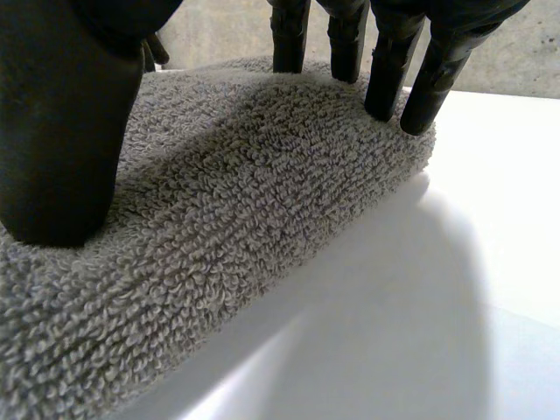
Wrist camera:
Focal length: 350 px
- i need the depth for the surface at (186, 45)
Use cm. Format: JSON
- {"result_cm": 80.8}
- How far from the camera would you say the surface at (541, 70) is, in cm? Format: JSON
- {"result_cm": 50.1}
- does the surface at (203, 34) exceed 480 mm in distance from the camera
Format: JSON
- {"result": true}
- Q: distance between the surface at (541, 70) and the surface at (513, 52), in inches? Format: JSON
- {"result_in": 1.9}
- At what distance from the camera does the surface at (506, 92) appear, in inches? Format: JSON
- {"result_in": 20.9}
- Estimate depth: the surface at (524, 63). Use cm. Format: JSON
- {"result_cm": 50.7}
